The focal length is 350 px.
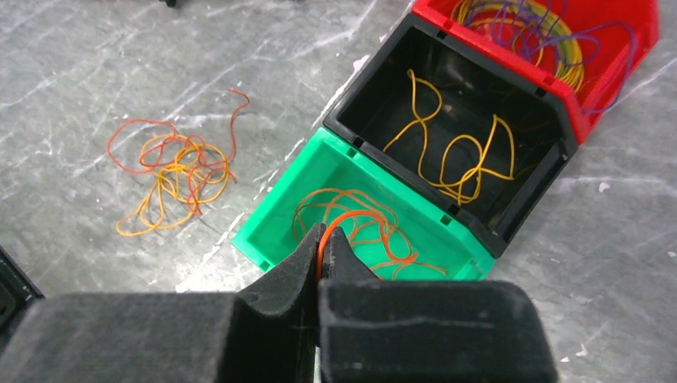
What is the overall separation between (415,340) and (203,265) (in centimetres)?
37.5

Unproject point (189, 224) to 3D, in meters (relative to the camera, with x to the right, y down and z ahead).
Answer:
(-0.160, 0.036, 0.380)

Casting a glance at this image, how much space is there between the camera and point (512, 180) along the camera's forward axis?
318 millimetres

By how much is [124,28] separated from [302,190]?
13.00 inches

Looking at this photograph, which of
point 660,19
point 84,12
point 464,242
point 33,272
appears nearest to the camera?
point 464,242

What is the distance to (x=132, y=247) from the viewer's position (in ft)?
1.269

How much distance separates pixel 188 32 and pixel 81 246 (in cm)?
27.6

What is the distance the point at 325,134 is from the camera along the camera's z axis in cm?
28.6

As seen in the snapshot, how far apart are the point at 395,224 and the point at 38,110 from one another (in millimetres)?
457

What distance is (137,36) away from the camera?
429mm

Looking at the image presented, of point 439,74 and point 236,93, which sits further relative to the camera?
point 236,93

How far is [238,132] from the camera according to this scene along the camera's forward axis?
0.386m

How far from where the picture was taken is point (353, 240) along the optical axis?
344 millimetres

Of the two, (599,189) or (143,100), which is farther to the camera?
(143,100)

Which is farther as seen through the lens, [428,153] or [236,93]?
[236,93]

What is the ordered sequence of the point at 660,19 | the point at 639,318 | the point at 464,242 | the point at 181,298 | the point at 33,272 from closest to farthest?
1. the point at 181,298
2. the point at 464,242
3. the point at 639,318
4. the point at 660,19
5. the point at 33,272

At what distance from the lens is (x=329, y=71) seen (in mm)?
379

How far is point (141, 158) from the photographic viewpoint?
1.315 ft

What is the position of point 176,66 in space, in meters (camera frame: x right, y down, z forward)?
(-0.191, -0.147, 0.413)

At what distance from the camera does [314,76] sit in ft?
1.251

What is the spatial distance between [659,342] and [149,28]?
613 mm

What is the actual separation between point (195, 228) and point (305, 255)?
30.7cm

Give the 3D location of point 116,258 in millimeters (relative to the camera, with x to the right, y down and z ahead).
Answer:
(-243, 73, 388)
